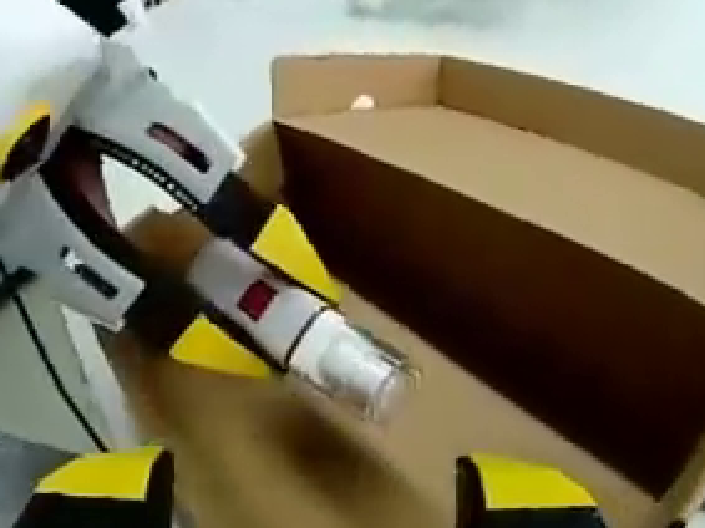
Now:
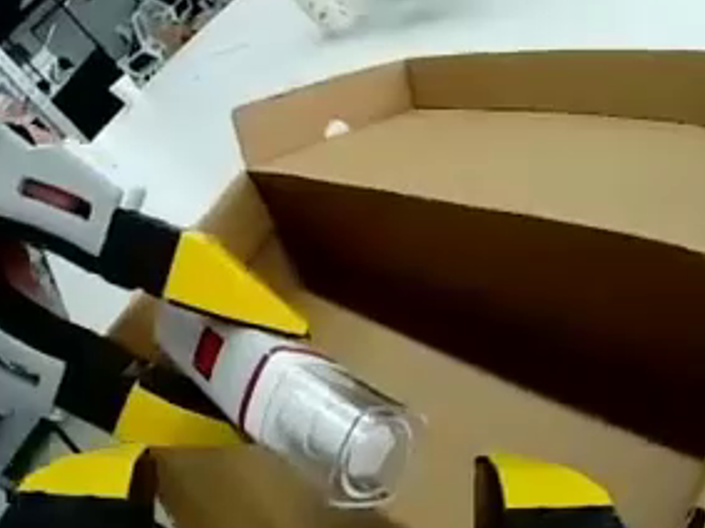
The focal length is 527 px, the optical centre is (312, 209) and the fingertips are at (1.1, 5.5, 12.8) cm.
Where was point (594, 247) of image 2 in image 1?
[602, 276]
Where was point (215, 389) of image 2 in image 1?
[261, 331]
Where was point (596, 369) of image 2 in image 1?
[569, 389]
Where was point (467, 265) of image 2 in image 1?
[480, 263]
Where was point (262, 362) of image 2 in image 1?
[312, 318]
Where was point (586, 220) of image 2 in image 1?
[604, 250]
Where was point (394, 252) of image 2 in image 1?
[405, 233]
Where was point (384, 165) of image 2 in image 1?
[411, 149]
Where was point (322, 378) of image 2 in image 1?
[363, 339]
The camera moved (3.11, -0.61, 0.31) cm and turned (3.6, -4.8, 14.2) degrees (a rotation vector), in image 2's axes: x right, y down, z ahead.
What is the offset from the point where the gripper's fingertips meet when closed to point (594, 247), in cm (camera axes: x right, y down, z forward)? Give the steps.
Same point in image 1: (602, 276)
Lens distortion: too large to triangulate
Estimated depth: about 14.4 cm
Right of the camera: about 8.6 cm
Down from the camera: about 1.2 cm
From the fingertips = (right, down, depth) - fingertips = (8.6, 1.2, 14.4) - (1.1, 5.5, 12.8) = (7.5, -4.3, 1.6) cm
Between the fingers? no
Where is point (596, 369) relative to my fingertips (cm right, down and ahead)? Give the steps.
Same point in image 1: (569, 389)
Lens distortion: large, but it has little effect on this depth
Corrected for the turn = (569, 389) rotated by (-3.6, 4.8, -14.2) degrees = (676, 357)
Shift in x = 676 - 596 = 80 px
Pixels from centre = 676 - 312 = 364 px
Depth = (focal length * move right - pixels from centre * move ahead) / shift = (527 * 3.11 - 364 * 0.31) / 80 = (1638.97 - 112.84) / 80 = 1526.13 / 80 = 19.1 cm
Right of the camera: about 11.9 cm
Down from the camera: about 6.7 cm
From the fingertips = (right, down, depth) - fingertips = (11.9, 6.7, 19.1) - (1.1, 5.5, 12.8) = (10.8, 1.2, 6.3) cm
Between the fingers? no
